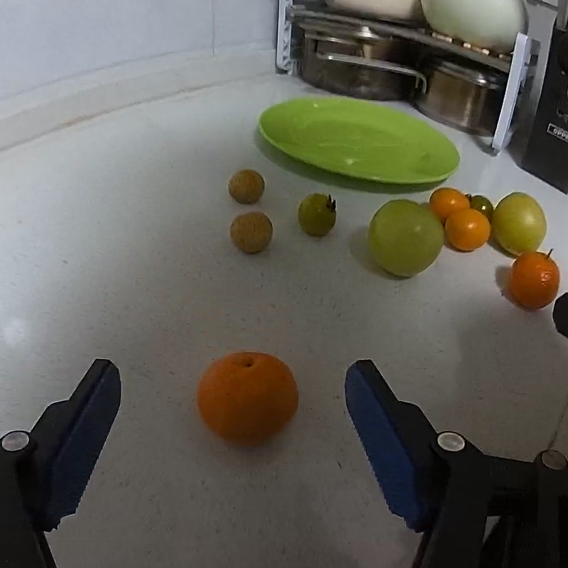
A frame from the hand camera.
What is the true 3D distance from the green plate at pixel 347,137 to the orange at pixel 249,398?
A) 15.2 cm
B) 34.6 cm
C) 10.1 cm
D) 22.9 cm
B) 34.6 cm
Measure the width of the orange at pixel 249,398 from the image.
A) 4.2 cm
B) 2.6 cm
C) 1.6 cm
A) 4.2 cm
